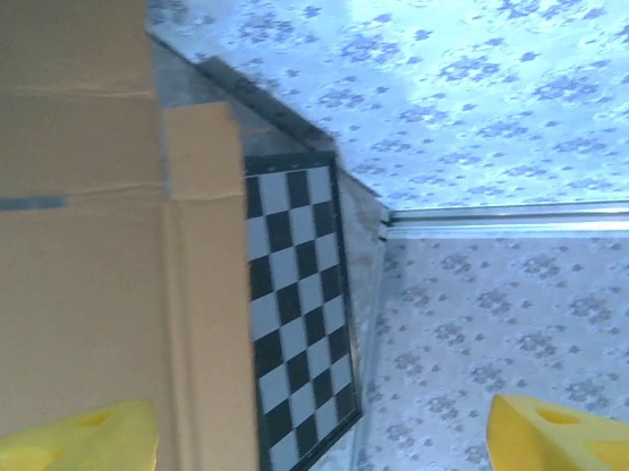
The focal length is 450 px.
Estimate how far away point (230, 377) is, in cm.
24.0
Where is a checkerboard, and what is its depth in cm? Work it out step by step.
Location: (308, 400)
Edge pixels: (289, 157), (313, 462)
Size in pixels = sqrt((313 - 289)**2 + (462 - 157)**2) = 306 px
Real size ~ 35.1 cm
Depth = focal length * real size / size in pixels = 450 * 35.1 / 306 = 51.6 cm
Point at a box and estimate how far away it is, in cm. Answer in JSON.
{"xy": [100, 297], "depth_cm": 23.8}
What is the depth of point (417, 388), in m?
0.73
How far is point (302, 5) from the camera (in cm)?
32.9
